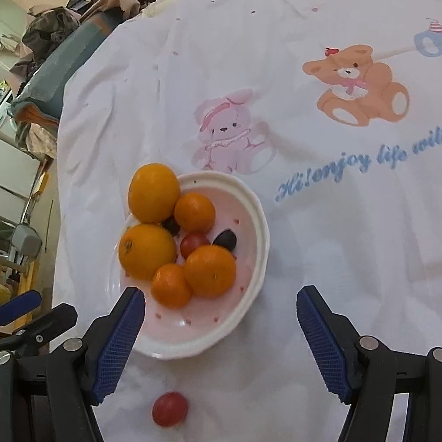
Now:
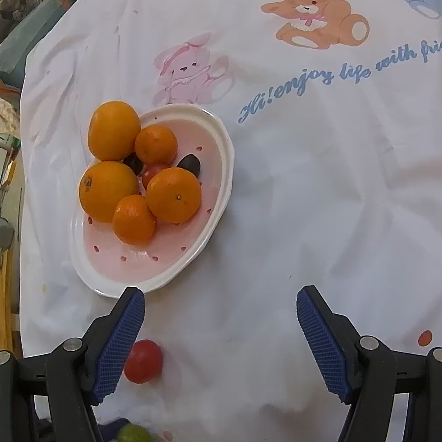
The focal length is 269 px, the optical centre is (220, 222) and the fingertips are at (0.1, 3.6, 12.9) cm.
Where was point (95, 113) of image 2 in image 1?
[136, 173]
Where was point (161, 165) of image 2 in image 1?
[199, 235]
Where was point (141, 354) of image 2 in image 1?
[169, 403]
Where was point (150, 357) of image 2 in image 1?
[177, 406]
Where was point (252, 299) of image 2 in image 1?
[273, 373]
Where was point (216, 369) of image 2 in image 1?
[235, 424]
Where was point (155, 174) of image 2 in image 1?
[194, 250]
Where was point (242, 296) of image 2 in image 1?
[265, 369]
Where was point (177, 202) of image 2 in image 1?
[213, 280]
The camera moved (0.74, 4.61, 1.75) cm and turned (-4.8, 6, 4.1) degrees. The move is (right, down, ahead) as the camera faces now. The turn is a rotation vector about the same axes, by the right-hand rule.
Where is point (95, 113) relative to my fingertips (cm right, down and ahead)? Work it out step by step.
Match in image 1: (136, 173)
Lens distortion: too large to triangulate
Depth by eye ≈ 23.7 cm
Right of the camera ≈ -12.8 cm
Down from the camera ≈ -11.1 cm
From the fingertips = (right, down, depth) − fingertips = (-12.8, -11.1, 23.7) − (0.1, 3.6, 12.9) = (-12.9, -14.7, 10.8) cm
Between the fingers? no
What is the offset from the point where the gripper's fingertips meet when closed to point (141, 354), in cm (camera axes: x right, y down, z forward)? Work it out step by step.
Match in image 1: (169, 403)
Lens distortion: too large to triangulate
Depth by eye ≈ 18.8 cm
Right of the camera ≈ -6.3 cm
Down from the camera ≈ 10.5 cm
From the fingertips = (right, down, depth) − fingertips = (-6.3, 10.5, 18.8) − (0.1, 3.6, 12.9) = (-6.4, 6.9, 5.9) cm
Between the fingers? no
